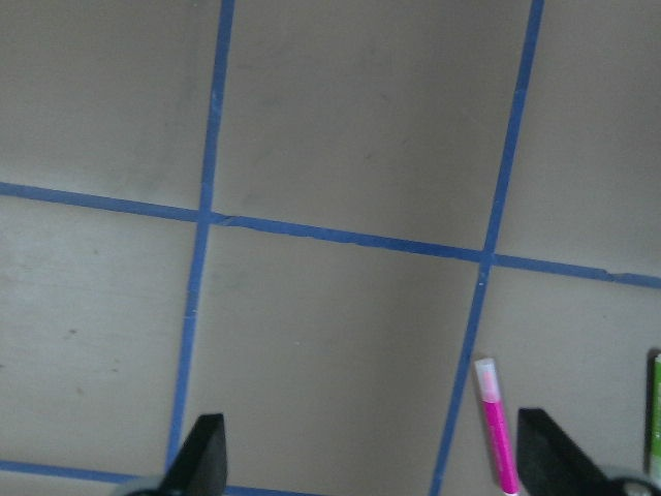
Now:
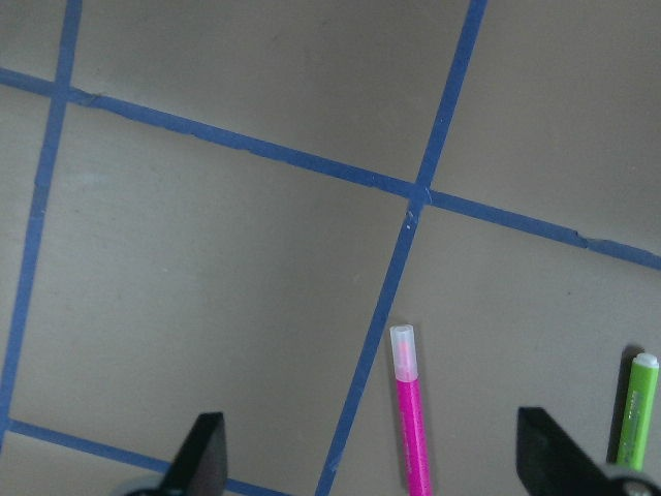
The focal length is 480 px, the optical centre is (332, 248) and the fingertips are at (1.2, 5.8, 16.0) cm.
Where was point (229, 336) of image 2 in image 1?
[351, 386]
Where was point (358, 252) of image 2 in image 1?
[445, 308]
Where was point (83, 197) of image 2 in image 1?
[226, 296]
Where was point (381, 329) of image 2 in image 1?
[468, 363]
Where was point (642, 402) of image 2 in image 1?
out of view
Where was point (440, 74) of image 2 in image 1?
[493, 168]
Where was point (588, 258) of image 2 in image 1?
[615, 289]
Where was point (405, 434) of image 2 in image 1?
[495, 444]
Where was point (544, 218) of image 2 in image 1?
[580, 263]
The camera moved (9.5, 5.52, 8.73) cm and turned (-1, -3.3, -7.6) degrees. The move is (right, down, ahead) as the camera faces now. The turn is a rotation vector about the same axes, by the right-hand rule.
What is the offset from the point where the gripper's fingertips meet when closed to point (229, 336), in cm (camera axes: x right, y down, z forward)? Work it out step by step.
In image 1: (351, 386)
Lens distortion: small
Without the rotation = (351, 386) rotated by (1, 3.3, 7.6) degrees = (361, 380)
Parallax in x = 361 - 229 = 132 px
Pixels from centre = 361 - 332 = 29 px
Depth = (focal length × move right - pixels from centre × move ahead) / parallax = (480 × 9.5 - 29 × 8.73) / 132 = (4560 - 253.17) / 132 = 4306.83 / 132 = 32.6 cm
Right of the camera = (x - centre x) × depth / focal length = (229 - 332) × 32.6 / 480 = -7.0 cm
Down from the camera = (y - centre y) × depth / focal length = (336 - 248) × 32.6 / 480 = 6.0 cm
Offset = (right, down, depth) - fingertips = (-7.0, 6.0, 32.6) - (1.2, 5.8, 16.0) = (-8.2, 0.2, 16.6) cm
Between the fingers? no
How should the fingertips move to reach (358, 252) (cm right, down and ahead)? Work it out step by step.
In image 1: (445, 308)
Lens distortion: small
Without the rotation = (445, 308) rotated by (1, 3.3, 7.6) degrees = (466, 317)
Parallax in x = 466 - 358 = 108 px
Pixels from centre = 466 - 332 = 134 px
Depth = (focal length × move right - pixels from centre × move ahead) / parallax = (480 × 9.5 - 134 × 8.73) / 108 = (4560 - 1169.82) / 108 = 3390.18 / 108 = 31.4 cm
Right of the camera = (x - centre x) × depth / focal length = (358 - 332) × 31.4 / 480 = 1.7 cm
Down from the camera = (y - centre y) × depth / focal length = (252 - 248) × 31.4 / 480 = 0.3 cm
Offset = (right, down, depth) - fingertips = (1.7, 0.3, 31.4) - (1.2, 5.8, 16.0) = (0.5, -5.5, 15.4) cm
Between the fingers? no
